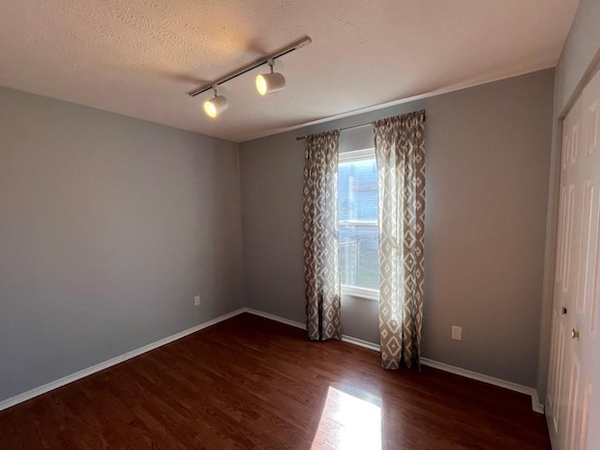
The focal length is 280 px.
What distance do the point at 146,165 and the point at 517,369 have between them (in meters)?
3.70

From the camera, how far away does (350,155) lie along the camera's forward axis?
2.79m

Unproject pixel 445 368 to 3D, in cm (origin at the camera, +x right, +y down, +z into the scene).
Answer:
(126, 124, 229)

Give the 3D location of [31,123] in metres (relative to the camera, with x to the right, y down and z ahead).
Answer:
(-2.02, -0.76, 2.20)

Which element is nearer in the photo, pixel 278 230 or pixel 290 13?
pixel 290 13

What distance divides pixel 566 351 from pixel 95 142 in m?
3.61

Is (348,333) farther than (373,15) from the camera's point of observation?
Yes

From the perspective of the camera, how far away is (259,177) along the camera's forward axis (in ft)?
11.7

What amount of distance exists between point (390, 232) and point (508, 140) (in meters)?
1.07

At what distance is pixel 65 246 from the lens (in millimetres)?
2355

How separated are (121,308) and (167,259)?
2.03 feet

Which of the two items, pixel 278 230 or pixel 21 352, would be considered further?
pixel 278 230

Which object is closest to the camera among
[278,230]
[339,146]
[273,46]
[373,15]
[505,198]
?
[373,15]

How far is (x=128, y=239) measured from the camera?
2.75m

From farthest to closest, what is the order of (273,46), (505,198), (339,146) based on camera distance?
1. (339,146)
2. (505,198)
3. (273,46)

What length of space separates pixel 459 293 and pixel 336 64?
194 centimetres

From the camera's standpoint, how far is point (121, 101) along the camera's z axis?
7.86 feet

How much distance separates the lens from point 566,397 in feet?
4.08

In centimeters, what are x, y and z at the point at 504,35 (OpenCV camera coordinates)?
(109, -100, 145)

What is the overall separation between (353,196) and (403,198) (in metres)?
0.63

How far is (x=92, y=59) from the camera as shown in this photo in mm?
1726

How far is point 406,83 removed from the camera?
2033 mm

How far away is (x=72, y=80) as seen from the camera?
200 cm
